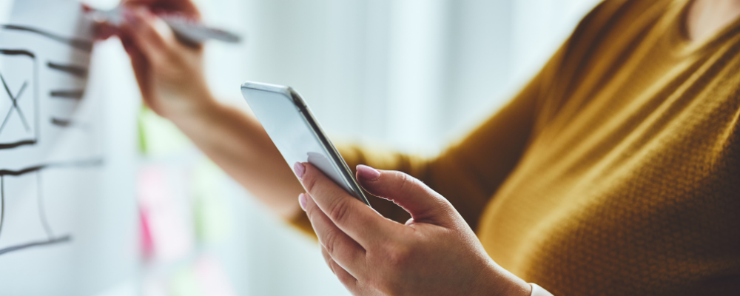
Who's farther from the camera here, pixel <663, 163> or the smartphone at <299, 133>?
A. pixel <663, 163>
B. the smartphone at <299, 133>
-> A. pixel <663, 163>
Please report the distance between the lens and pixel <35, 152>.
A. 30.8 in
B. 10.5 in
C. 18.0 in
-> C. 18.0 in
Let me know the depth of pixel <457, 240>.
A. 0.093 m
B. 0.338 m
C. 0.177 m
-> B. 0.338 m
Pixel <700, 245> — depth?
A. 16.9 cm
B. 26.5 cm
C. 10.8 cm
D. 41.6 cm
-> D. 41.6 cm
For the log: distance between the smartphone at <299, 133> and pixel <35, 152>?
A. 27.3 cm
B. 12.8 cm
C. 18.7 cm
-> A. 27.3 cm
